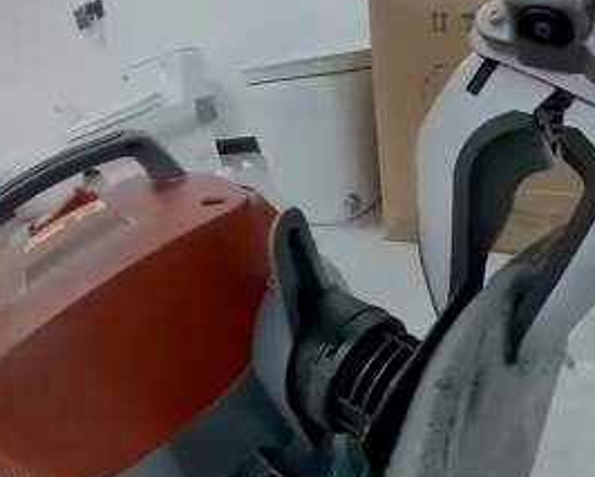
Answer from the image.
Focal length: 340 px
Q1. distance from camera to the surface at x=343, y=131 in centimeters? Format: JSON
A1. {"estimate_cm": 90.6}

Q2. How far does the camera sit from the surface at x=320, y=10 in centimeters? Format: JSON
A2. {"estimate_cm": 149.6}

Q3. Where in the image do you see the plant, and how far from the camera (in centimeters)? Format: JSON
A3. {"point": null, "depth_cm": null}

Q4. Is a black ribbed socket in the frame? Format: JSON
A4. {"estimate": true}

